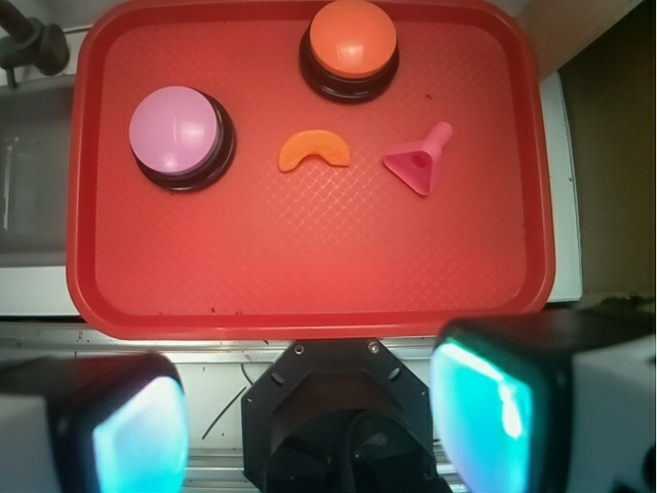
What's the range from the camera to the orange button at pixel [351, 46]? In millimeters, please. Roughly 266 mm
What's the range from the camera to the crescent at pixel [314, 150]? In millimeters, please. Roughly 282 mm
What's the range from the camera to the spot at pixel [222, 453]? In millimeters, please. Roughly 286 mm
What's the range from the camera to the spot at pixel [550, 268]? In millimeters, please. Roughly 283 mm
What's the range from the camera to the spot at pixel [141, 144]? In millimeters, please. Roughly 258 mm
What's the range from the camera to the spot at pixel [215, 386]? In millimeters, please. Roughly 286 mm
